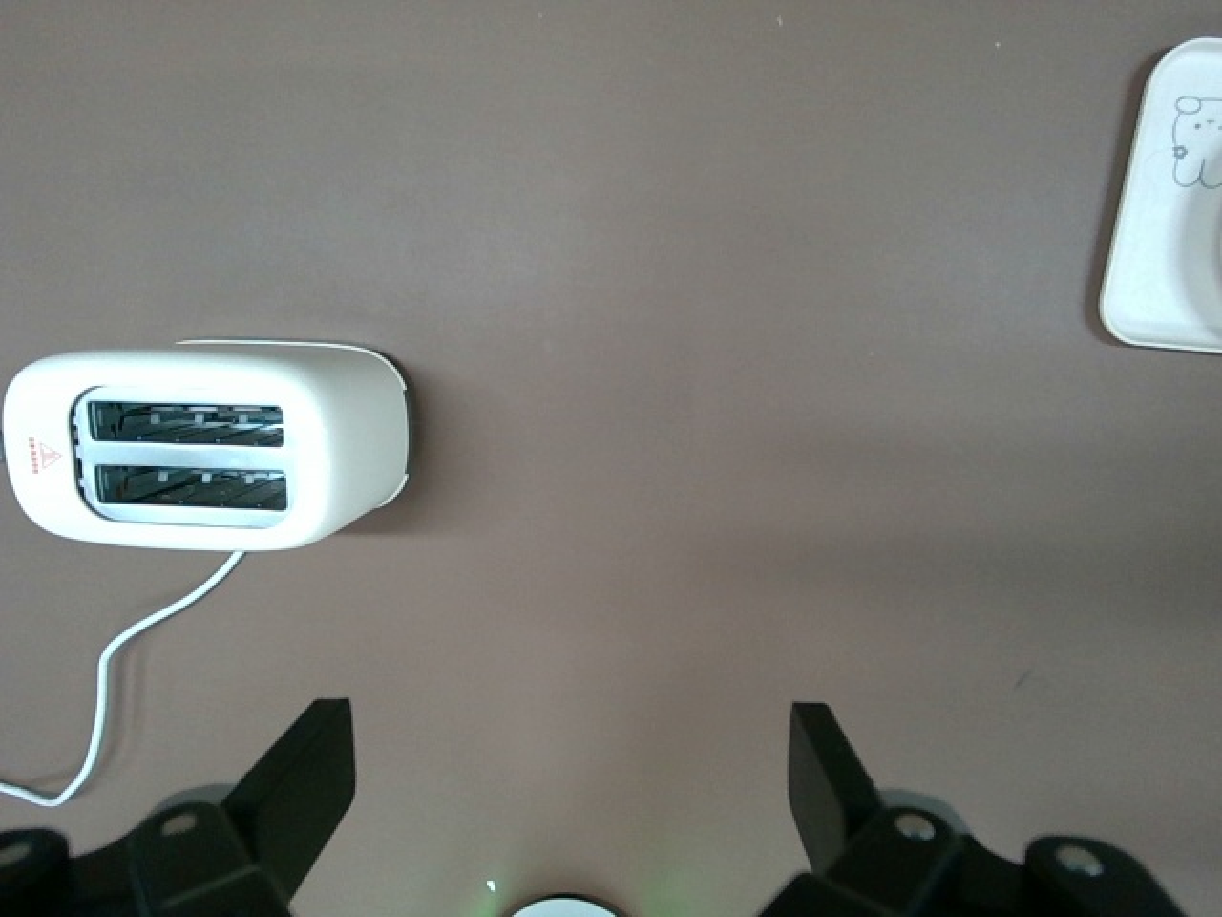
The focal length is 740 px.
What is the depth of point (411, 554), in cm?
64.3
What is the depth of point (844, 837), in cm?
11.4
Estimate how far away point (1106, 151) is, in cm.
56.1
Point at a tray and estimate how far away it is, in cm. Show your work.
Pixel: (1163, 213)
Opposite edges: (1159, 60), (1159, 348)
Span in pixels = 348 - 60 = 288 px
Physical span ~ 21.2 cm
Depth = focal length * physical span / span in pixels = 740 * 21.2 / 288 = 54.5 cm
